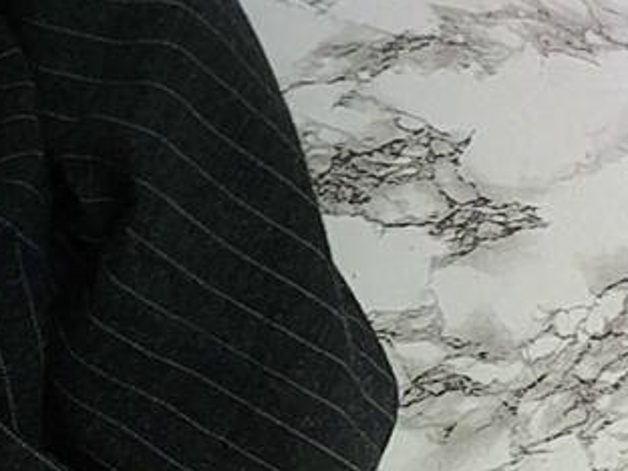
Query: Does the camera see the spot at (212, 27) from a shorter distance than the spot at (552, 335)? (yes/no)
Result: yes
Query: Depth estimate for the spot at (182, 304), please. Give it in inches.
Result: about 6.6 inches
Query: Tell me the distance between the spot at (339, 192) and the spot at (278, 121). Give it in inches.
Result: about 3.9 inches
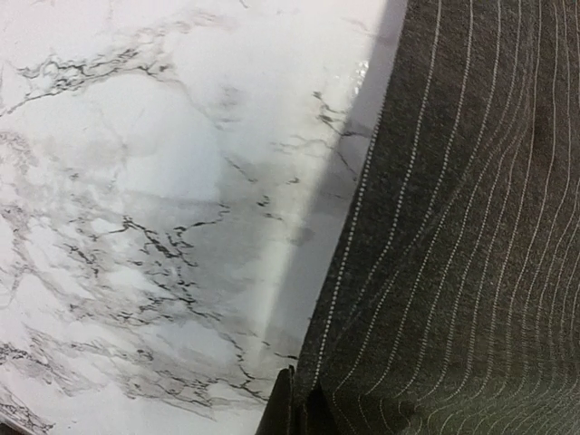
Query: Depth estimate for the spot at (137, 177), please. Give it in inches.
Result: about 4.4 inches
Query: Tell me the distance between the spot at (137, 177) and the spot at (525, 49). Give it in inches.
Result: about 8.0 inches
